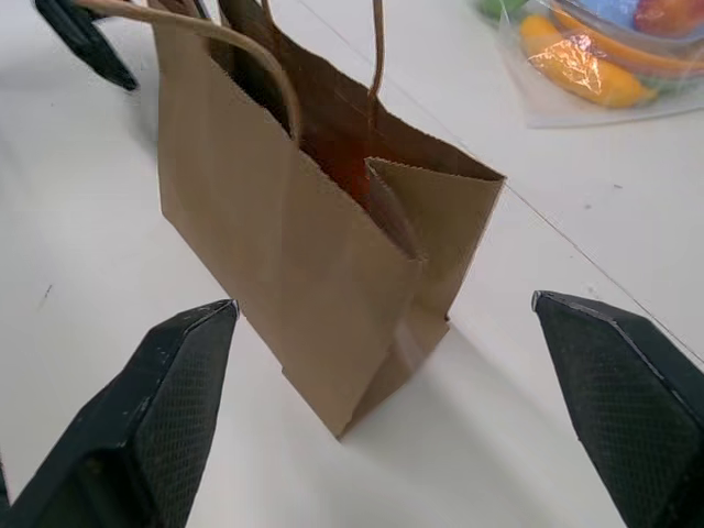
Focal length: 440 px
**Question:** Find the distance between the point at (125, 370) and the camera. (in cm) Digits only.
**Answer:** 6.7

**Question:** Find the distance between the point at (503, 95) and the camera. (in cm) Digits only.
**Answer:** 43.9

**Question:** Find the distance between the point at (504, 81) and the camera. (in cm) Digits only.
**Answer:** 45.1

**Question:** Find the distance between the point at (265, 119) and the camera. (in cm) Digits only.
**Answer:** 17.5

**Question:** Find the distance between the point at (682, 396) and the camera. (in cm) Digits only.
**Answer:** 6.0

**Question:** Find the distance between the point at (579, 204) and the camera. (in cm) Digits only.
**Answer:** 37.1

